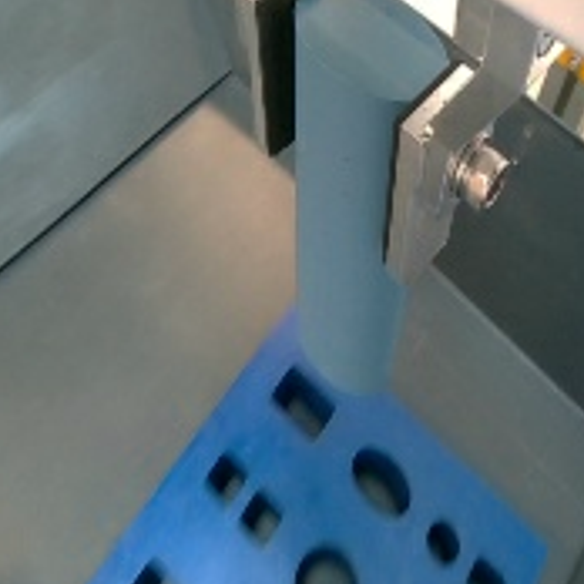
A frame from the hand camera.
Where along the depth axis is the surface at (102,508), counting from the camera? 413 millimeters.
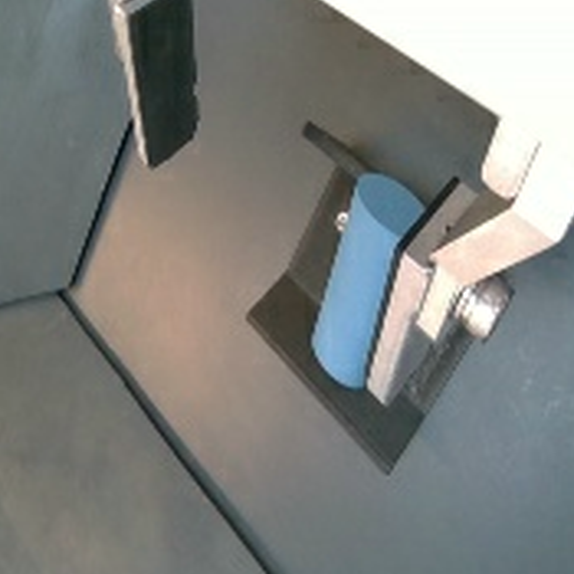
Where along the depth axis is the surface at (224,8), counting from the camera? 389 millimeters.
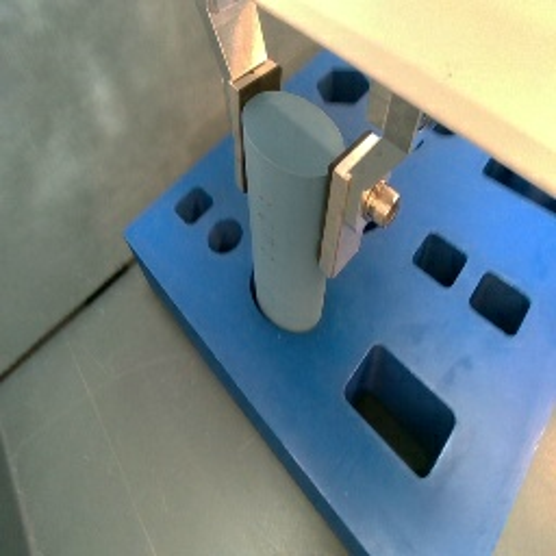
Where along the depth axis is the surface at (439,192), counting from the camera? 206 millimeters.
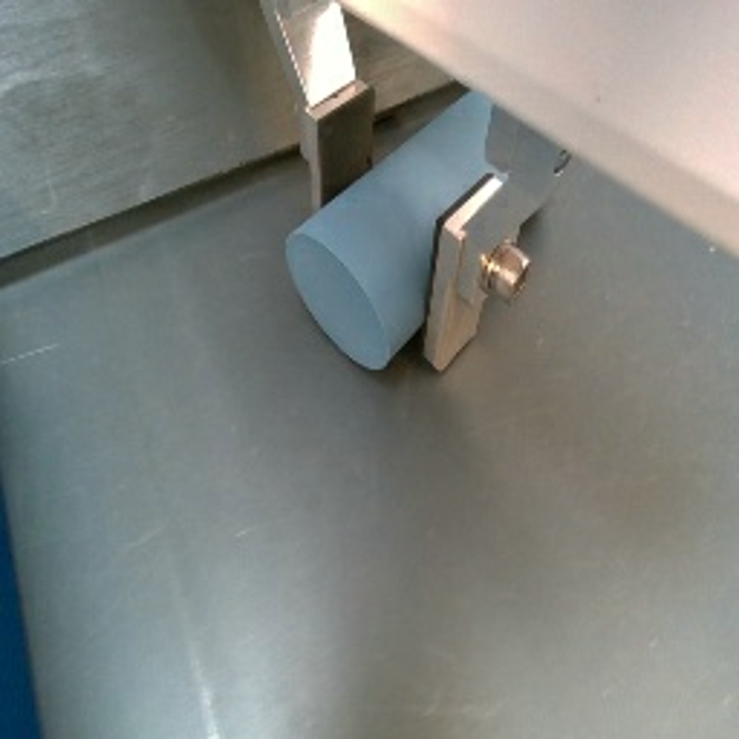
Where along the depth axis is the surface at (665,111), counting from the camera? 56 millimeters.
